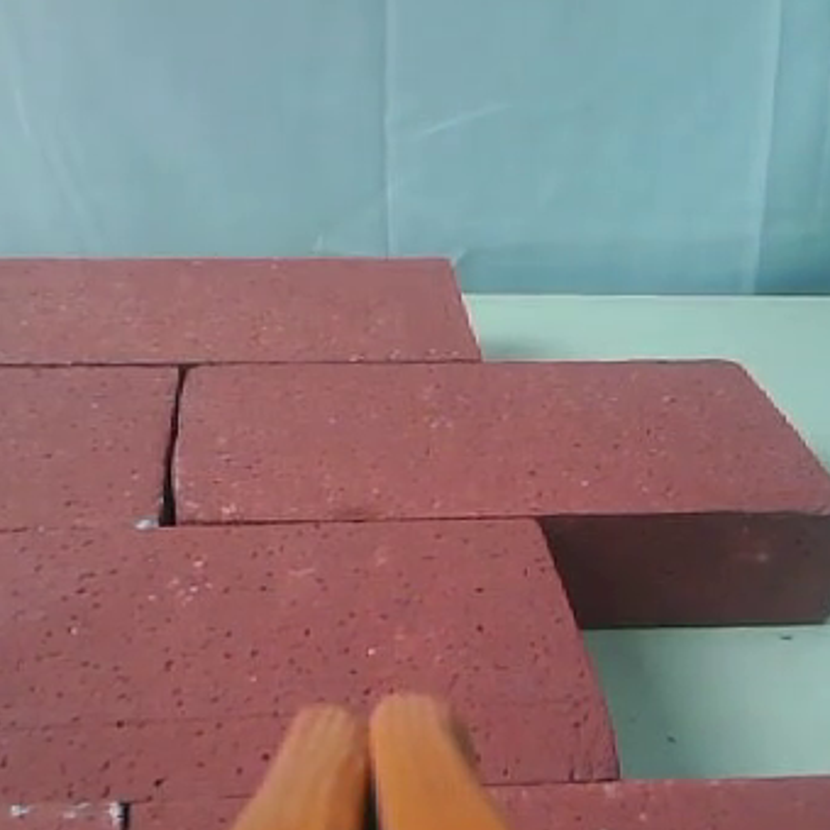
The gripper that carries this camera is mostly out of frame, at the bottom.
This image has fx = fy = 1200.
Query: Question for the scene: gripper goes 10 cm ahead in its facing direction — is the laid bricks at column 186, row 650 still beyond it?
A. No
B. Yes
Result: B
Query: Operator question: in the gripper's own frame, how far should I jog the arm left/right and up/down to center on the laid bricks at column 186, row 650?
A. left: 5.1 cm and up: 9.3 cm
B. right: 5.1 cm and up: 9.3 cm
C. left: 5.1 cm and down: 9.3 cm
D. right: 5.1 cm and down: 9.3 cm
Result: C
